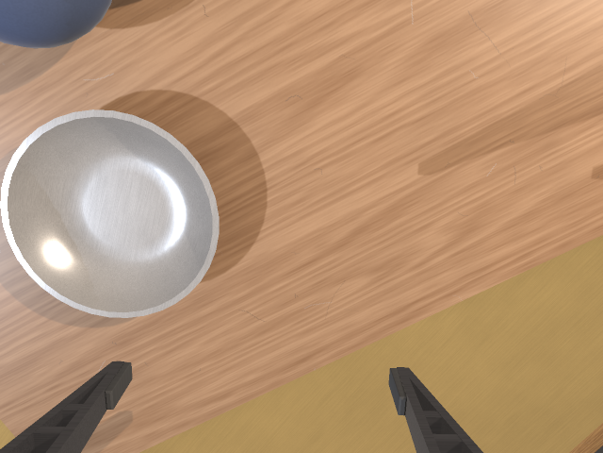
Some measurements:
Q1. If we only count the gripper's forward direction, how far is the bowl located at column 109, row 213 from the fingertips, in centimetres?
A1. Roughly 10.8 centimetres.

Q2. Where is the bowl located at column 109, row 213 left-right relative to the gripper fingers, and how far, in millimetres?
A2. Left 84 millimetres.

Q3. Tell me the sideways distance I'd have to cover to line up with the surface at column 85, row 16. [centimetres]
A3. Left 6.9 centimetres.

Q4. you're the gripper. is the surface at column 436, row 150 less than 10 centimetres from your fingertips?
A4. Nope.

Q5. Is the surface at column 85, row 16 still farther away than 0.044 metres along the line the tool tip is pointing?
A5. Yep.

